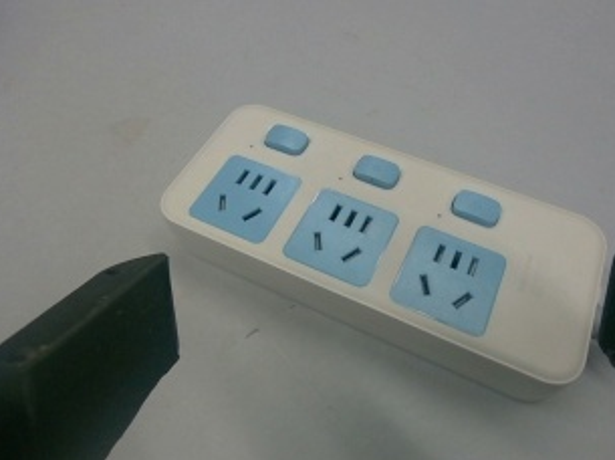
Physically, the power strip is about 0.163 metres in length.
The physical width of the power strip comes out to 0.071 metres.
